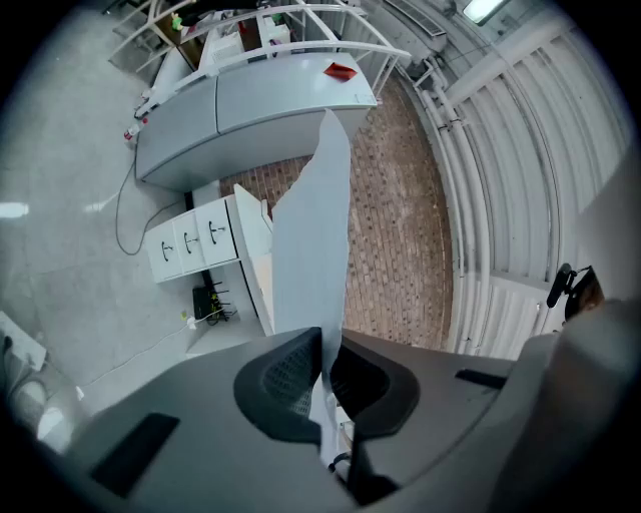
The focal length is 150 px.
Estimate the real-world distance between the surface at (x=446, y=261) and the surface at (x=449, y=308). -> 2.2 ft
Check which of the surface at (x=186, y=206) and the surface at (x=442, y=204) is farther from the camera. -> the surface at (x=442, y=204)
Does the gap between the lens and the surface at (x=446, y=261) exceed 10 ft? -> no
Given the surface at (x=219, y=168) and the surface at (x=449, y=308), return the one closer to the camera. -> the surface at (x=219, y=168)
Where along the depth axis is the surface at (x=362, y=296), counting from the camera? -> 4.7 ft
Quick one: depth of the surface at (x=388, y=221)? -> 4.5 ft
